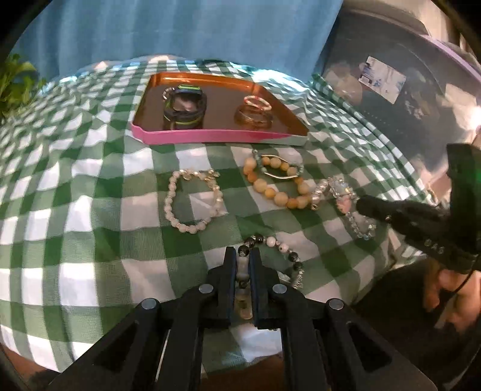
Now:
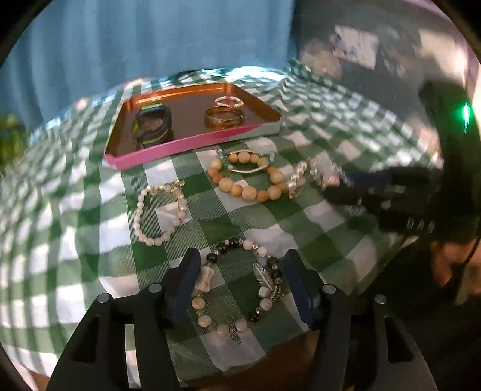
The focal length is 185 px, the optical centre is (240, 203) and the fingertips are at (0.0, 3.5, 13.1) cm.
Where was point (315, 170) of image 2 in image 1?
[334, 189]
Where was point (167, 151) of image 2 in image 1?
[201, 137]
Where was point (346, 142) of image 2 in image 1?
[359, 168]
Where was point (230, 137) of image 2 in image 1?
[261, 139]
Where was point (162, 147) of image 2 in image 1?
[196, 132]
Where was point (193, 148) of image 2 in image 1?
[225, 141]
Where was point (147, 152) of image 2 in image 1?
[180, 133]
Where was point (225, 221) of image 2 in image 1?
[257, 220]
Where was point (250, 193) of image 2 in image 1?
[282, 198]
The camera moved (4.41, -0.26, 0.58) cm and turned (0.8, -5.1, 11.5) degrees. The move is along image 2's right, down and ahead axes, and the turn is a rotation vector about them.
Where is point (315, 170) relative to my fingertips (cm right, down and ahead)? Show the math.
Same point in image 1: (334, 189)
Lens distortion: too large to triangulate
Depth ~ 19.5 cm
Right of the camera ~ 8.5 cm
Down from the camera ~ -3.7 cm
From the fingertips = (right, down, depth) - fingertips = (8.5, -3.7, 19.5) - (0.0, 3.5, 13.1) = (8.5, -7.2, 6.4) cm
Between the fingers? no
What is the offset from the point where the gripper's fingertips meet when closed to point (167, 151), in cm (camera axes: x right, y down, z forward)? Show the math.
Same point in image 1: (201, 137)
Lens distortion: too large to triangulate
Depth ~ 19.3 cm
Right of the camera ~ -8.3 cm
Down from the camera ~ -5.9 cm
From the fingertips = (right, down, depth) - fingertips = (-8.3, -5.9, 19.3) - (0.0, 3.5, 13.1) = (-8.3, -9.4, 6.2) cm
Between the fingers? no
